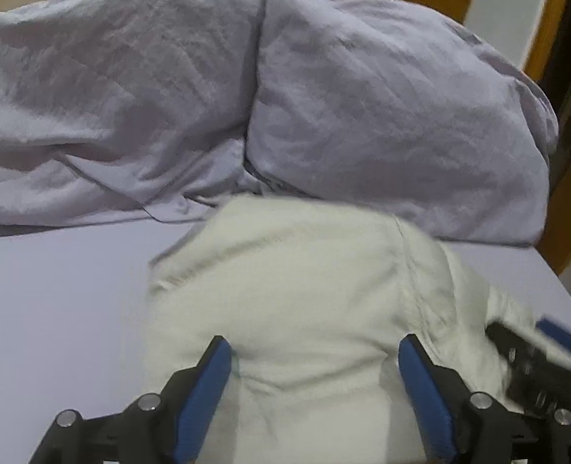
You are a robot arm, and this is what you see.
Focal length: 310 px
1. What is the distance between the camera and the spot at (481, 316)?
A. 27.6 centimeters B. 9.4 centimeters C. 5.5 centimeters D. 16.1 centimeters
D
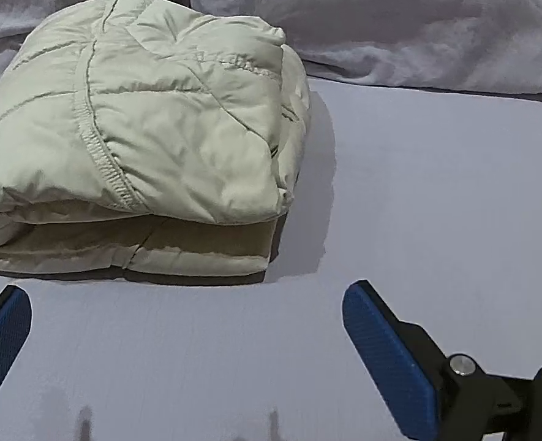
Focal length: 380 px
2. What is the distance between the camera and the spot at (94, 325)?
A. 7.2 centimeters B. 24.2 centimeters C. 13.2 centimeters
B
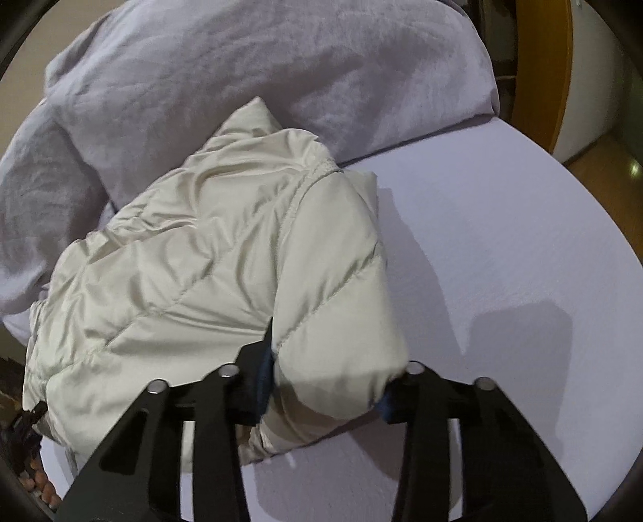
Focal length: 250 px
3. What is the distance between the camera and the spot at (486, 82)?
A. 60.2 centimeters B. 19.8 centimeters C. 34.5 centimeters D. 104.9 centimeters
B
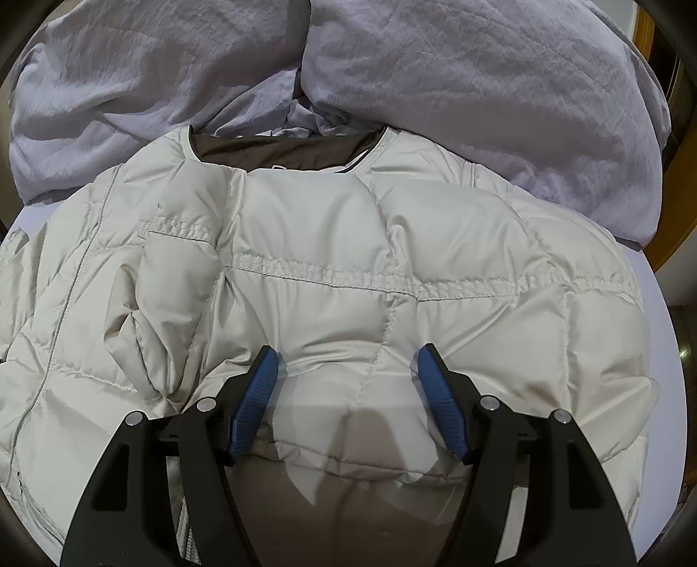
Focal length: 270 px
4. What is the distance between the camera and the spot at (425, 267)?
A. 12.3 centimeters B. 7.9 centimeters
A
